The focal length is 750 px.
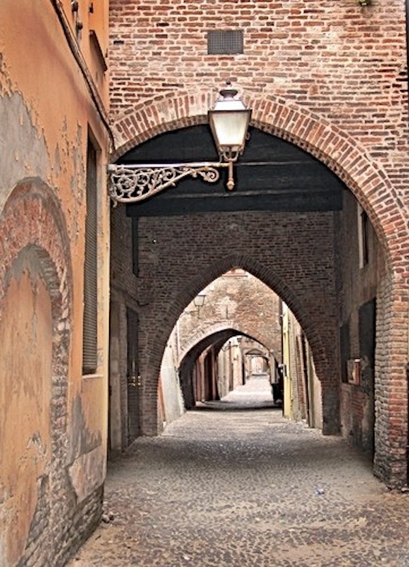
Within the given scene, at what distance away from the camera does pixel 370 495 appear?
802 cm

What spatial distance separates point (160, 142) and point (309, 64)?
288 cm

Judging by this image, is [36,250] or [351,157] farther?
[351,157]

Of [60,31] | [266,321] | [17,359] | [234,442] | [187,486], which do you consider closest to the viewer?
[17,359]

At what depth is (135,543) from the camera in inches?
242

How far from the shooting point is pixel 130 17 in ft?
28.3

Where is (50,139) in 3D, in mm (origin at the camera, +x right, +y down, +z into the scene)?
(-1008, -939, 4891)

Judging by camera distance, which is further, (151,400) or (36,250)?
(151,400)

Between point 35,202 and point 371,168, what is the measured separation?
4.89m

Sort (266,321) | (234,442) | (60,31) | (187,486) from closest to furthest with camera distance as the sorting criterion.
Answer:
(60,31) → (187,486) → (234,442) → (266,321)

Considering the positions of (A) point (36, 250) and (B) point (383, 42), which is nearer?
(A) point (36, 250)

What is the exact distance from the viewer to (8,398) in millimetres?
4207

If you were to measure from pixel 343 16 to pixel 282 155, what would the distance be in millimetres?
2574

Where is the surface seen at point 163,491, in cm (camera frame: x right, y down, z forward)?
(-46, 238, 857)

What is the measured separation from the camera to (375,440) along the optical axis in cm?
898

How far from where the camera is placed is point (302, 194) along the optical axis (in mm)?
13344

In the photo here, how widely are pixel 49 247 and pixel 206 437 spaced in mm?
10725

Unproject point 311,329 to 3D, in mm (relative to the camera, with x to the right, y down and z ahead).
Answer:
(2172, 930, 15258)

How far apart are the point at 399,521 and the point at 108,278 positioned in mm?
3581

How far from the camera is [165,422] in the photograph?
58.5 ft

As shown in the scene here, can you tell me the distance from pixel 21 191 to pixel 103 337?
10.2 ft

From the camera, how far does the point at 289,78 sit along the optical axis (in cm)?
850

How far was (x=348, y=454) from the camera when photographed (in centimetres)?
1148
